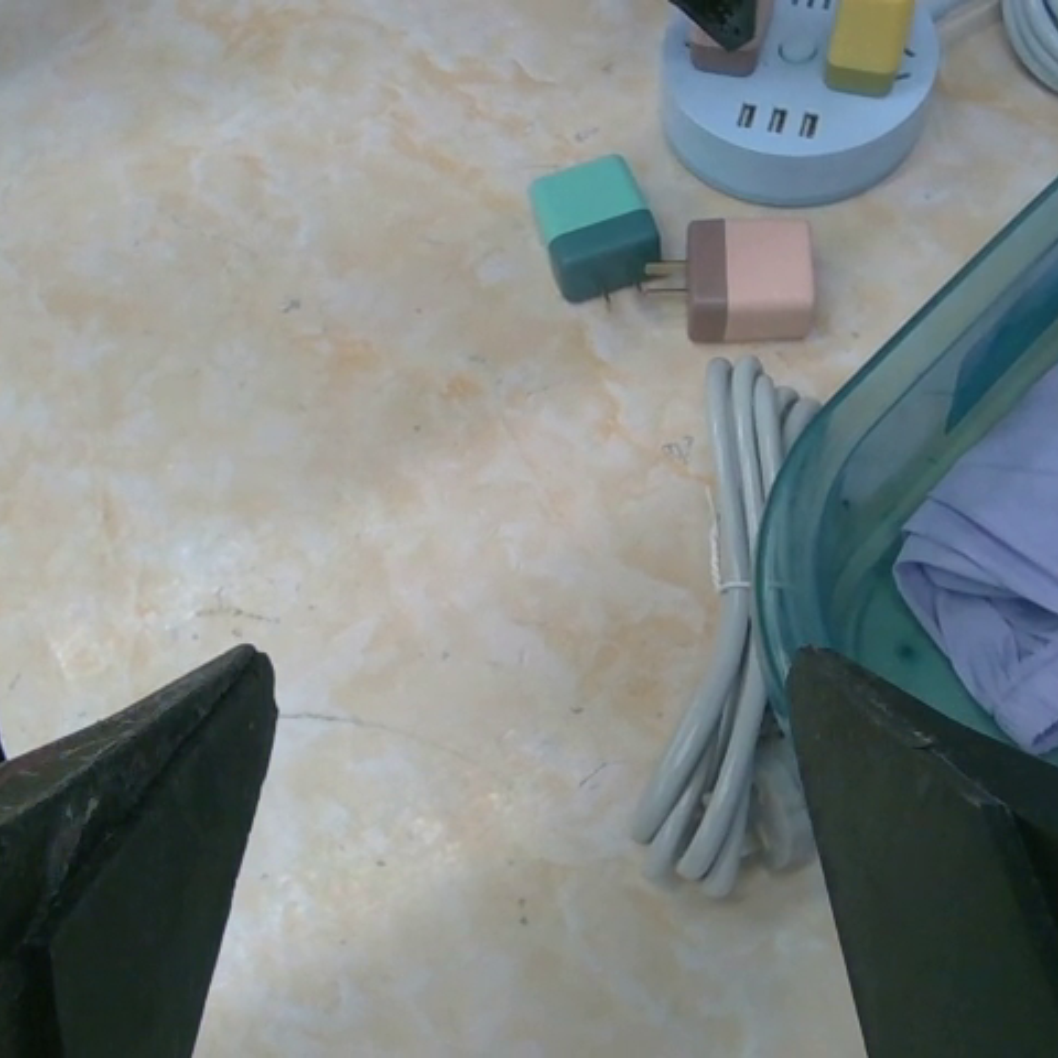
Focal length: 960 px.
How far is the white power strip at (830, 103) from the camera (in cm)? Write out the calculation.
True size ≈ 9.9 cm
Edge pixels: (662, 103), (924, 103)
Size in the image = 924 − 662 = 262 px
Depth = focal length × true size ÷ size in the image = 960 × 9.9 ÷ 262 = 36.3 cm
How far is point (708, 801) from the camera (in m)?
0.29
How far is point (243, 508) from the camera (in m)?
0.36
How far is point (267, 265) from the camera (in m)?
0.40
